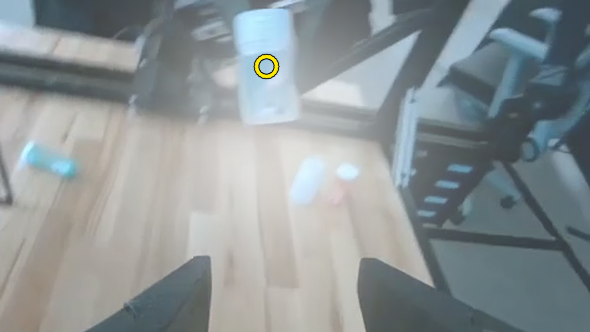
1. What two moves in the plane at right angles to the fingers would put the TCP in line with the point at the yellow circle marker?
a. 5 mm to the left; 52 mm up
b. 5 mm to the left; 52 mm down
a.
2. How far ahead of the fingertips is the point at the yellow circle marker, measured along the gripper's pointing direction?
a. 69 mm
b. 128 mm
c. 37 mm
b.
